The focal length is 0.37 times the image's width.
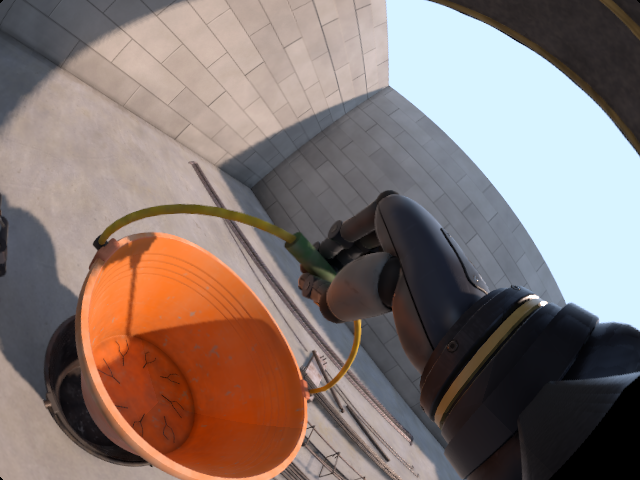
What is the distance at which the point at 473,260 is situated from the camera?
7.451ft

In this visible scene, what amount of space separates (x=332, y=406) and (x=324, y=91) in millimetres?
2778

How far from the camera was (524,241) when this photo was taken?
2123mm

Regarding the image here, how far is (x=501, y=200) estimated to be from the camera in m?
2.254

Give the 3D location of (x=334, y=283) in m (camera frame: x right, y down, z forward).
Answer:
(0.007, 0.022, 0.118)

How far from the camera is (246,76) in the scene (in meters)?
1.594

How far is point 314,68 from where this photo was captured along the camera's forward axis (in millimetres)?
1912

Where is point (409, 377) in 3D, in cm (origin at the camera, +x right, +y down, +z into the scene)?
(100.6, 154.5, 226.1)

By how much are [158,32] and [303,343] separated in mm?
2193

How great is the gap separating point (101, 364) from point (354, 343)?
1.115 feet

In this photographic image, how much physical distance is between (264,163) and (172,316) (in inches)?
106.71

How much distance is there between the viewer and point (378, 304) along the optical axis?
9.8 centimetres

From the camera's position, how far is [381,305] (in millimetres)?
98

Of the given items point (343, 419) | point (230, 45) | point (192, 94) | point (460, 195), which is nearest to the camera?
point (343, 419)

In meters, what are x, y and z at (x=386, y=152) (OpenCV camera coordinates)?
(0.792, -1.043, 2.655)

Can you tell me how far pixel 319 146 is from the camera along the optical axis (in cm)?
286.4

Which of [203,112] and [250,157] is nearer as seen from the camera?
[203,112]

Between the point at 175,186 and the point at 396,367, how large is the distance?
2675mm

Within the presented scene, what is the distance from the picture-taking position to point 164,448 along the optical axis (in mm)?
187

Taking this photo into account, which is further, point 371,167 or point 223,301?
point 371,167

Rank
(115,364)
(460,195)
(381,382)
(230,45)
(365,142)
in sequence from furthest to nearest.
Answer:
(365,142) > (460,195) > (381,382) > (230,45) > (115,364)

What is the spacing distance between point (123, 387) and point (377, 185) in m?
2.724

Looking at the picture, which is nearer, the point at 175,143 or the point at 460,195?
the point at 175,143
